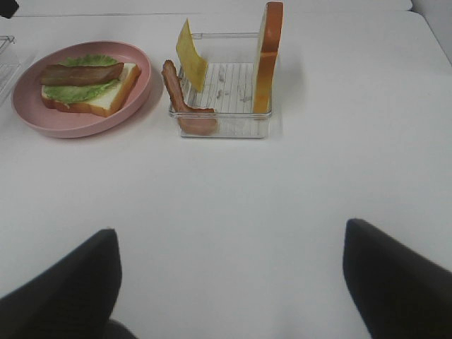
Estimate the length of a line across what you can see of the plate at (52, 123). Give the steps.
Actual size ≈ 19.9 cm
Edge pixels: (15, 110), (150, 69)
Size in pixels = √((150 − 15)² + (110 − 69)²) = 141 px
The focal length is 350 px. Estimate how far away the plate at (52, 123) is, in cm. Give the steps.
Distance = focal length × actual size / size in pixels = 350 × 19.9 / 141 = 49.4 cm
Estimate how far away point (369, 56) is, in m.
0.581
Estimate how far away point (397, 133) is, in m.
0.467
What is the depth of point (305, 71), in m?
0.565
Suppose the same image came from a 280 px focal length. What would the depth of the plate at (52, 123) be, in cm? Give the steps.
Distance = focal length × actual size / size in pixels = 280 × 19.9 / 141 = 39.5 cm
